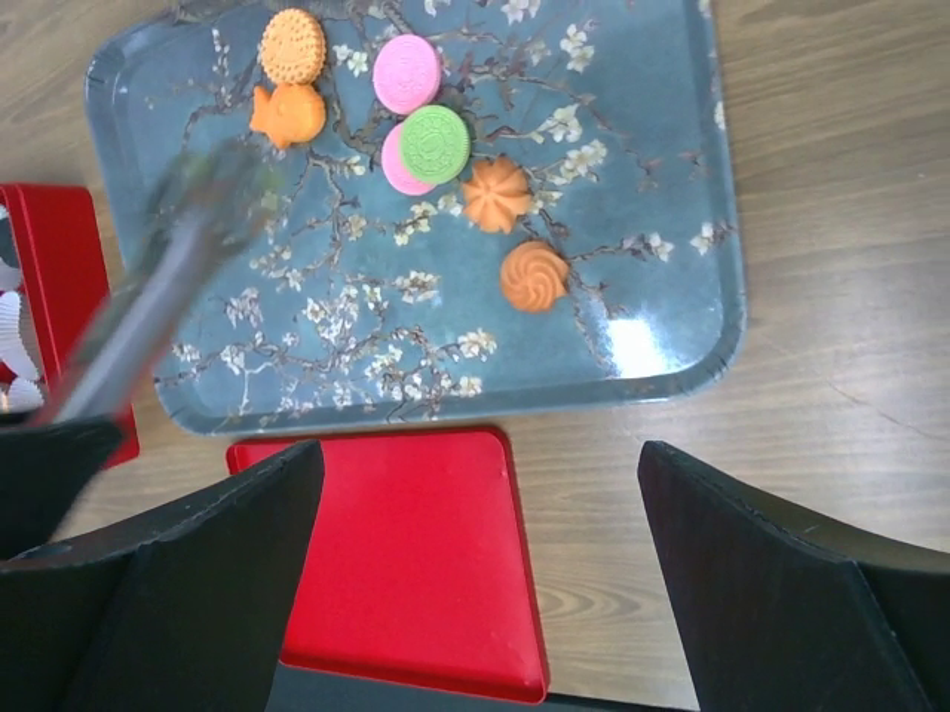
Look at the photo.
### Someone behind the camera is looking at the orange cookie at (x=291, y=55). Which way should they turn their head to see the orange swirl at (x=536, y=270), right or left?
right

### Suppose a light puff of air blows the orange swirl slightly toward the camera's right. Do the orange swirl and the orange cookie end up closer together or further apart?
further apart

